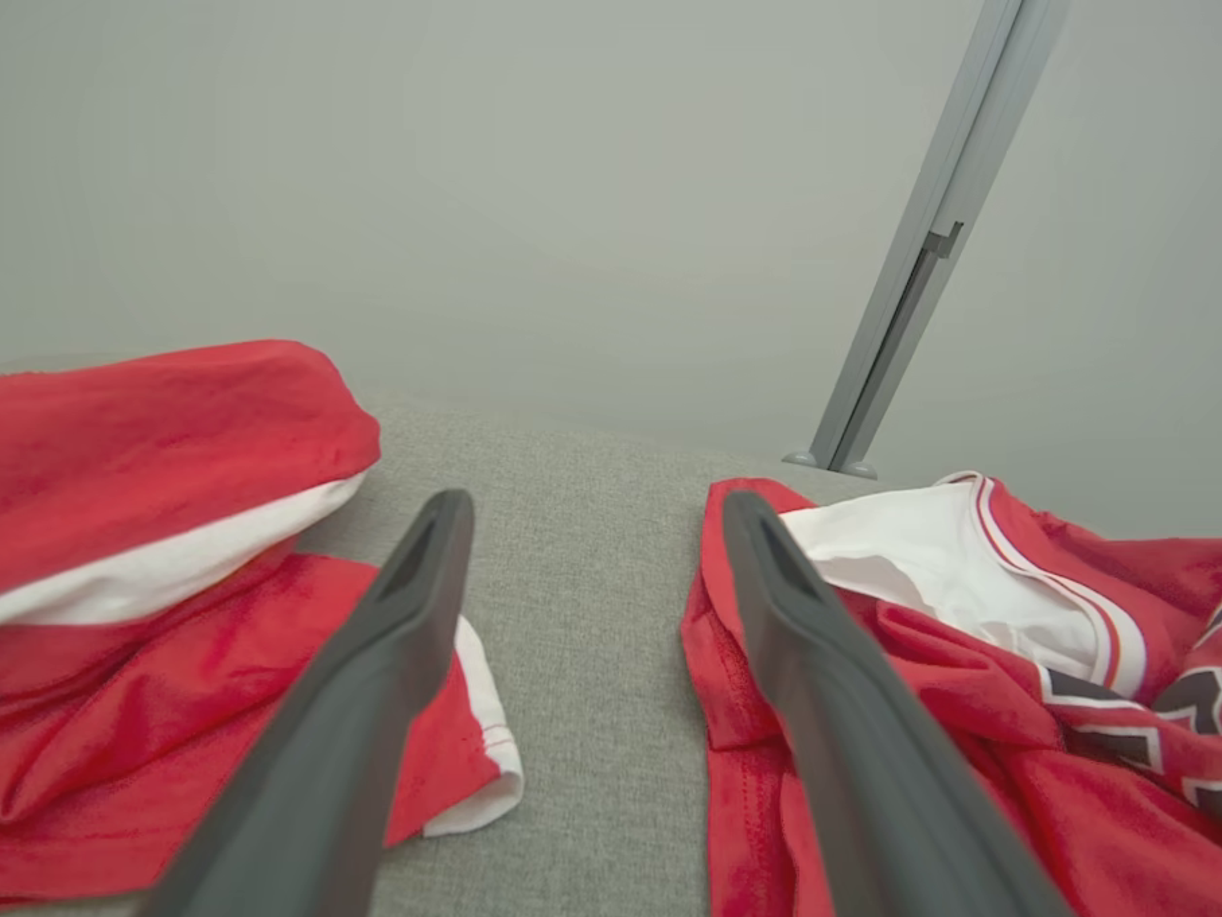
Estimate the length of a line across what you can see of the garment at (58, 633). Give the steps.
Actual size ~ 13.2 cm
Edges: (22, 374), (95, 893)
Apparent size = sqrt((95 - 22)**2 + (893 - 374)**2) = 524 px
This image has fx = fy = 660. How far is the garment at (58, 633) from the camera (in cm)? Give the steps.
Depth = focal length * actual size / apparent size = 660 * 13.2 / 524 = 16.6 cm
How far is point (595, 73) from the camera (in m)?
0.559
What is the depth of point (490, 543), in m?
0.278
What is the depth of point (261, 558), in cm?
20.5
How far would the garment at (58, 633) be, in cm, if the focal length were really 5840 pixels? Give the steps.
Depth = focal length * actual size / apparent size = 5840 * 13.2 / 524 = 147.1 cm
